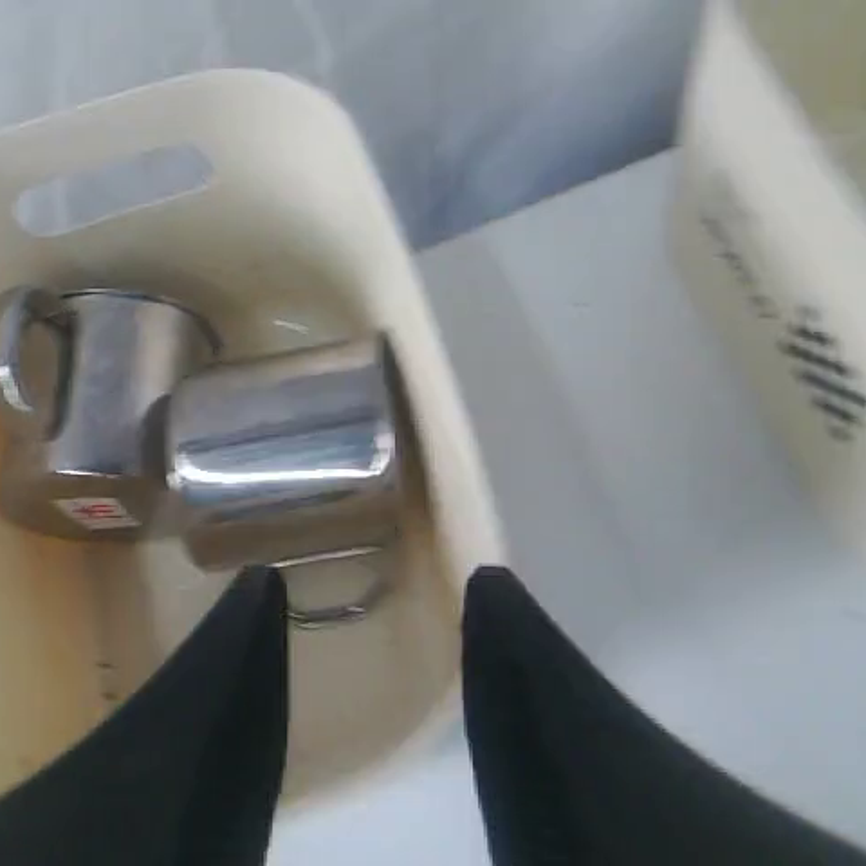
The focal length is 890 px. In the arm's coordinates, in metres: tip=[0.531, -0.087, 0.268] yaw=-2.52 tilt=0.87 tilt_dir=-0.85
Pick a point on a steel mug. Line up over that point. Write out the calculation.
Steel mug: pixel (83, 455)
Spot straight below the gripper: (442, 798)
Offset right in the image ≈ -0.132 m
Offset up in the image ≈ 0.118 m
Image right, in the arm's axes = (cos(yaw), sin(yaw)) = (cos(-2.52), sin(-2.52)) = (-0.813, -0.582)
Image up, in the arm's axes = (-sin(yaw), cos(yaw)) = (0.582, -0.813)
Move = offset right · image right + offset up · image up = -0.132 · (-0.813, -0.582) + 0.118 · (0.582, -0.813) = (0.176, -0.019) m
Target = tip + move = (0.531, -0.087) + (0.176, -0.019) = (0.707, -0.106) m
Distance to move = √(0.176² + (-0.019)²) = 0.177 m
Lined up before moving (within 0.02 m)? 0.177 ≥ 0.02, so no
